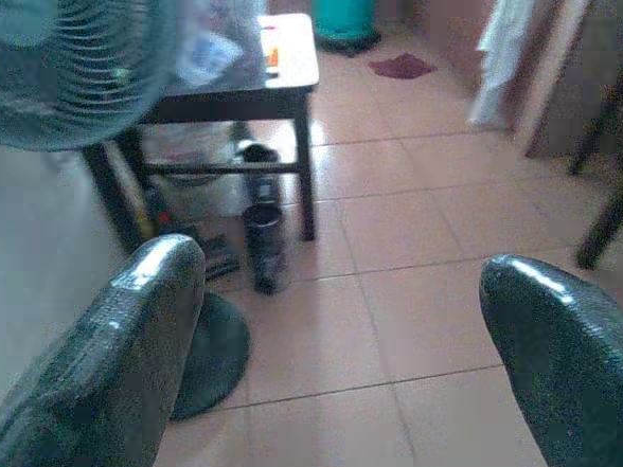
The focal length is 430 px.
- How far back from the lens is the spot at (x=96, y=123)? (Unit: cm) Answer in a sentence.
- From the viewpoint of this photo, the spot at (x=96, y=123) is 39.9 cm away.
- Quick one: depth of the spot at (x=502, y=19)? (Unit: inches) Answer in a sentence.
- In this image, the depth of the spot at (x=502, y=19) is roughly 47.7 in.
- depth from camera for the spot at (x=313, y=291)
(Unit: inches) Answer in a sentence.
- The camera sees the spot at (x=313, y=291) at a depth of 38.3 in.
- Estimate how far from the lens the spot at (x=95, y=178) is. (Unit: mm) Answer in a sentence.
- The distance between the lens and the spot at (x=95, y=178) is 562 mm.
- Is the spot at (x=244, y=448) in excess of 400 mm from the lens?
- Yes.
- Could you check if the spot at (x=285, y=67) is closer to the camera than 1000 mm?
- Yes.
